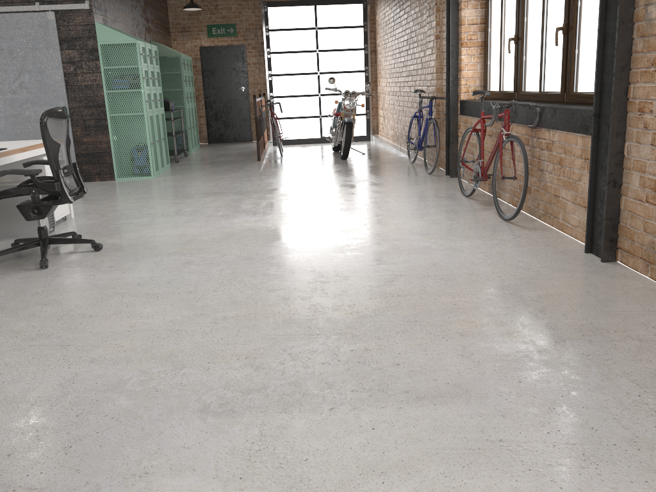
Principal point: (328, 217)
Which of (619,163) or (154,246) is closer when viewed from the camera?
(619,163)

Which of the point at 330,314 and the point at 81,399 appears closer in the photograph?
the point at 81,399

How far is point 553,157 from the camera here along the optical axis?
14.0 ft

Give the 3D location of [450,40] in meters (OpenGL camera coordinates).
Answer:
(1.40, 2.02, -6.48)

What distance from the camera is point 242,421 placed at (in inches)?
79.1

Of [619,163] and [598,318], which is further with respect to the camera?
[619,163]

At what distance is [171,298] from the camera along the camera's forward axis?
3236 mm

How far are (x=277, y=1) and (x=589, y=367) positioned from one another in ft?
37.5

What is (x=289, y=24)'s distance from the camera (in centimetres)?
1234

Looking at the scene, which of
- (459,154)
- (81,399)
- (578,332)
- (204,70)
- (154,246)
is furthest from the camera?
(204,70)

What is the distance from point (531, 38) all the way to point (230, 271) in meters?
3.53

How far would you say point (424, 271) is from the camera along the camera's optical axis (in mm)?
3496

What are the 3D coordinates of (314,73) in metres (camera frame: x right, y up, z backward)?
(-0.29, 3.20, -12.60)

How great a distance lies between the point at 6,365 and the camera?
2.51 metres

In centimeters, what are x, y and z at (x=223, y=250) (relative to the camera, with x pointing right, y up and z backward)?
(-77, -24, -418)

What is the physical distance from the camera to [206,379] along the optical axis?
2310mm

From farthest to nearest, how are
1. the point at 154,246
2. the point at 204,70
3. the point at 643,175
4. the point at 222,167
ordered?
the point at 204,70 → the point at 222,167 → the point at 154,246 → the point at 643,175

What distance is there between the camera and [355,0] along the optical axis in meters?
12.3

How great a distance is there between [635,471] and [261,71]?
11.8 m

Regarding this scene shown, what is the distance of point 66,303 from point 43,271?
79 centimetres

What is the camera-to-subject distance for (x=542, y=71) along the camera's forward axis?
196 inches

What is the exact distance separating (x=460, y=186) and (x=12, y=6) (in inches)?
238

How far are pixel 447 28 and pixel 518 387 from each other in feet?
17.6
